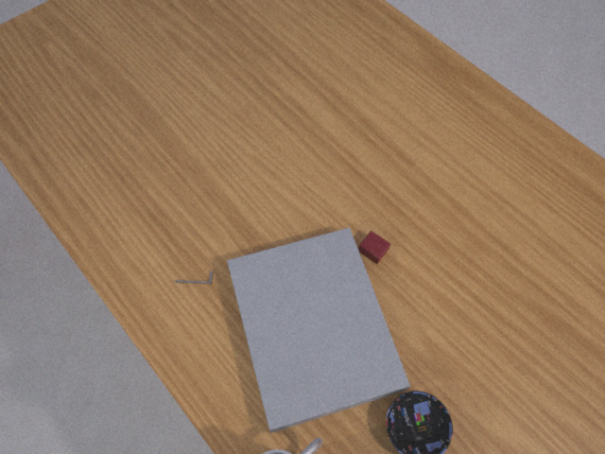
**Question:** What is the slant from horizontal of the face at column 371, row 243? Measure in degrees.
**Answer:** 0 deg

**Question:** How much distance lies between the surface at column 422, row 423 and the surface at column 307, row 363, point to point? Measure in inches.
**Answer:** 7 in

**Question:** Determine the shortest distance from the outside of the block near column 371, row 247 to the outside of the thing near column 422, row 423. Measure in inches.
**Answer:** 8 in

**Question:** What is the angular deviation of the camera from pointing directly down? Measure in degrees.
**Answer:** 27 deg

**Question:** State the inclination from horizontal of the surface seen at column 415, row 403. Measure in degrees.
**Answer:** 40 deg

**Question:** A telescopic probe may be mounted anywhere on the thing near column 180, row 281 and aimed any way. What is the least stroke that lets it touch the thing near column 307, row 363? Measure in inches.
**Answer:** 1 in

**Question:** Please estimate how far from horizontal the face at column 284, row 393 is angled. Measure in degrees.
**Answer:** 0 deg

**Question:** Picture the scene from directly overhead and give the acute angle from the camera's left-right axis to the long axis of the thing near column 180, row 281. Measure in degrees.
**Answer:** 2 deg

